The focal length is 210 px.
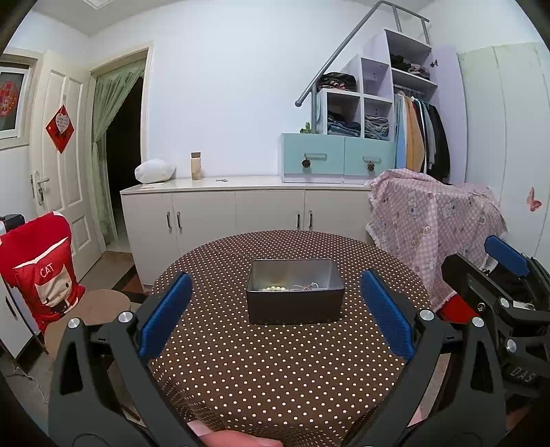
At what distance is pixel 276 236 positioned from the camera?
2.072 feet

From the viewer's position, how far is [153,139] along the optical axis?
4.678ft

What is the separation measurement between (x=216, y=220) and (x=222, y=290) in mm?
816

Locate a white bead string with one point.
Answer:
(273,289)

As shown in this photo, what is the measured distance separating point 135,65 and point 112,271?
1967mm

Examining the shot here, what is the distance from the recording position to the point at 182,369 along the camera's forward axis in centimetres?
19.5

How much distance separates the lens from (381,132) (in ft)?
3.974

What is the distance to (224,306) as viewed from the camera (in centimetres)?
32.8

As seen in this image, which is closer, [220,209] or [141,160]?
[220,209]

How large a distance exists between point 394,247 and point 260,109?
125.9cm

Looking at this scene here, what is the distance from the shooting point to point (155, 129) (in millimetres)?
1405

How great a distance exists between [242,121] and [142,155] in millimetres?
865

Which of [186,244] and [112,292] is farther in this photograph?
[186,244]

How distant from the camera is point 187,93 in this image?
4.404 ft

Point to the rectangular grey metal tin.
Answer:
(296, 292)

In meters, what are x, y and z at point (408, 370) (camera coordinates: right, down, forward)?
(0.041, 0.049, 0.042)

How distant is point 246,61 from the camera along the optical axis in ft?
4.251

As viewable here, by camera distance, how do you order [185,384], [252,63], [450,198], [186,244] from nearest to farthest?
[185,384] → [450,198] → [186,244] → [252,63]

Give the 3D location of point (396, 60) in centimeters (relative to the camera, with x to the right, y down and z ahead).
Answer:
(87.5, -111.1, 106.5)
